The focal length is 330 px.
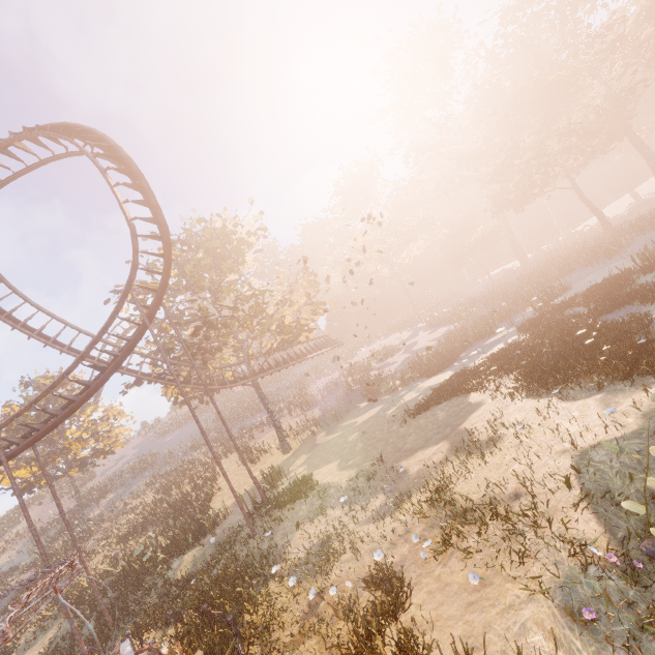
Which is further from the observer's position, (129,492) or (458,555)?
(129,492)

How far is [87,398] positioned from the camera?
15252 millimetres

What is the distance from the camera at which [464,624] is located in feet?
18.0

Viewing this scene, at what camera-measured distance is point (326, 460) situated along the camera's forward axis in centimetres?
1870

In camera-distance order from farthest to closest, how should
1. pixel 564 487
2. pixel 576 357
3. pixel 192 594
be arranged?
pixel 192 594 > pixel 576 357 > pixel 564 487

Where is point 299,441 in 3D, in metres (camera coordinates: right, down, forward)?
(-2.26, 9.20, 26.74)

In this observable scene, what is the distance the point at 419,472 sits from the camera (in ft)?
38.0

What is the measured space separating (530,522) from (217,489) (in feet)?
83.2

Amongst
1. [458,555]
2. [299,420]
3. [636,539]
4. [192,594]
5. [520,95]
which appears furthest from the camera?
[520,95]

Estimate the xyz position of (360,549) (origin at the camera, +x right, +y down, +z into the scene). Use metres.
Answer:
(0.89, 6.02, 8.95)

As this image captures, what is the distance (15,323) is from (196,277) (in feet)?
35.6

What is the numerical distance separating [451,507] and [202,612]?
842cm

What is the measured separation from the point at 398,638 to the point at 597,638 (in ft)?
9.30

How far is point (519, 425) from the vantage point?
28.9ft

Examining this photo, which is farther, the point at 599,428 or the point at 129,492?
the point at 129,492

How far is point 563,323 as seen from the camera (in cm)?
1683

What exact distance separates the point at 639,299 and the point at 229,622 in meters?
18.0

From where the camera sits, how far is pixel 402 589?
279 inches

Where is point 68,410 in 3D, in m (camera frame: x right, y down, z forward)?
(-11.71, 3.75, 15.00)

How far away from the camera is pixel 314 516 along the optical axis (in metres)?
12.4

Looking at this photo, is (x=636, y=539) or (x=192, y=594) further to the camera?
(x=192, y=594)

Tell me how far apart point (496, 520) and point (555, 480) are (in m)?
1.42

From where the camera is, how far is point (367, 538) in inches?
364
